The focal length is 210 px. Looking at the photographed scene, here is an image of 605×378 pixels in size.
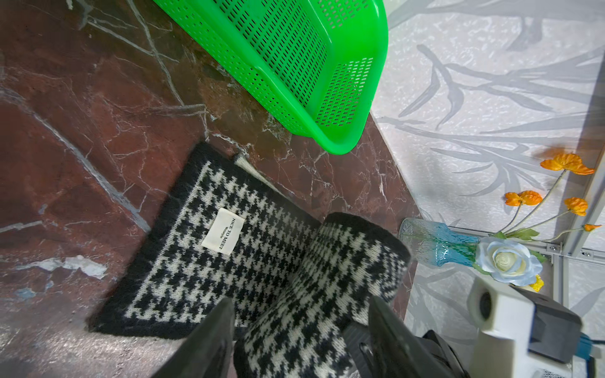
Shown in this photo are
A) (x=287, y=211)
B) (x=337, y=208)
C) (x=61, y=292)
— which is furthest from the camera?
(x=337, y=208)

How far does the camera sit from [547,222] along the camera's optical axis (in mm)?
622

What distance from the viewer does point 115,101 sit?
7.95 inches

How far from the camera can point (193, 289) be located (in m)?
0.256

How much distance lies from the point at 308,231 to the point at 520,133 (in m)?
0.491

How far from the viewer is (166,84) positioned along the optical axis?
229 millimetres

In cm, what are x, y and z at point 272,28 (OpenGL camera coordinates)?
(-4.2, 22.0, -31.1)

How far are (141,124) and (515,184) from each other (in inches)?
32.22

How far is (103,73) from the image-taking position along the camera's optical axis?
19.5 cm

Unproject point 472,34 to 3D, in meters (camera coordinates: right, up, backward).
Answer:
(0.282, 0.236, -0.347)

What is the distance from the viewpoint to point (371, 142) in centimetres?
53.2

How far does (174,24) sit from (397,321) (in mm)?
314

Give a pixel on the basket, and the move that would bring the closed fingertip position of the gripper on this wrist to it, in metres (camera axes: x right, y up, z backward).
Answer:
[377, 65], offset (0.125, 0.239, -0.253)

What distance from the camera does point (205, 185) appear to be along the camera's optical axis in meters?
0.260

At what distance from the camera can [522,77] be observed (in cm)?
36.6

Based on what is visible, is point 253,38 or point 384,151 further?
point 384,151

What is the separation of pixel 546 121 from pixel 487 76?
0.493 ft

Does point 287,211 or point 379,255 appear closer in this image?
point 379,255
